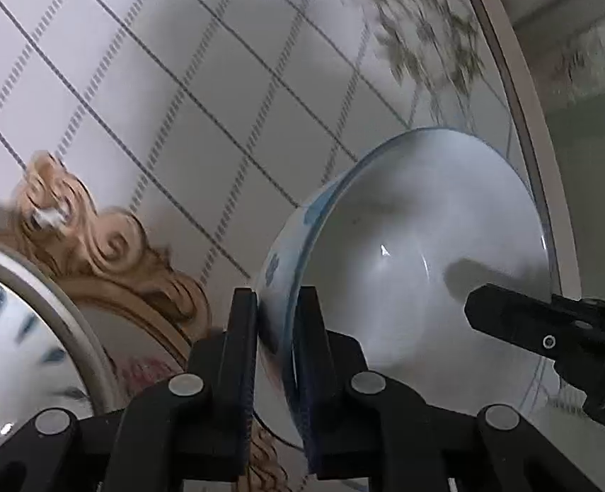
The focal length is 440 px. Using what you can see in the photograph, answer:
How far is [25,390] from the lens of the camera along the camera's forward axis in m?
0.192

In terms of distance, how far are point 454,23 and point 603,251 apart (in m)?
0.393

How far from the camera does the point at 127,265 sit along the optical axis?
234 mm

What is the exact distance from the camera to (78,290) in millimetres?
223

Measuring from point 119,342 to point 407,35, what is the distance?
30.7cm

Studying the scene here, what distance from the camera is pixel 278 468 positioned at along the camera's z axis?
0.858 ft

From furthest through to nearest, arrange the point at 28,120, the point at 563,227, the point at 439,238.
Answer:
the point at 563,227
the point at 28,120
the point at 439,238

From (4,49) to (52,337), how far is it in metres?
0.181

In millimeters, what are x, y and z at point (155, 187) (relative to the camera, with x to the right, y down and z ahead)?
(-85, -33, 241)

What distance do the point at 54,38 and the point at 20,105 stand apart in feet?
0.162

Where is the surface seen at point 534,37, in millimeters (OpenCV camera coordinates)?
(299, -248, 444)

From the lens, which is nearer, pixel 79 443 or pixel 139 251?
pixel 79 443

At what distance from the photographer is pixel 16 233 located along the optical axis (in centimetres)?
21.0

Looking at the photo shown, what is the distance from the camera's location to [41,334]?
18.7cm

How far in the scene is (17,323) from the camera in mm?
185

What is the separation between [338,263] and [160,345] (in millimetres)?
140

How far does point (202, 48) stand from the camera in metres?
0.254

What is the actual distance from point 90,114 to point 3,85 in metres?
0.064

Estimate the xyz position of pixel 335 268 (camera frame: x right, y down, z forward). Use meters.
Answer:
(0.011, 0.008, 0.149)

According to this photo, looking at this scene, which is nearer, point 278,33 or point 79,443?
point 79,443

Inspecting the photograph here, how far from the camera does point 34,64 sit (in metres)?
0.213

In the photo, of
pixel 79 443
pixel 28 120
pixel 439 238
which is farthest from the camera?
pixel 28 120
